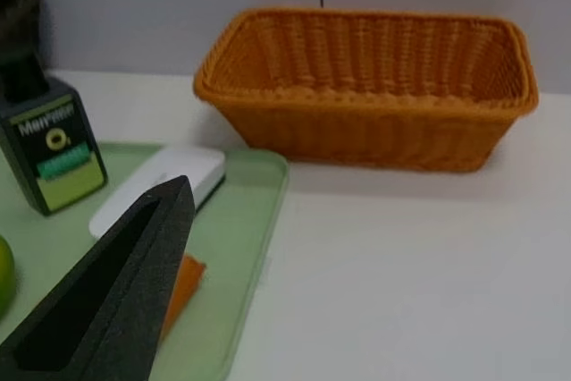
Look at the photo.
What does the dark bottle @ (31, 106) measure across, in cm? 6.6
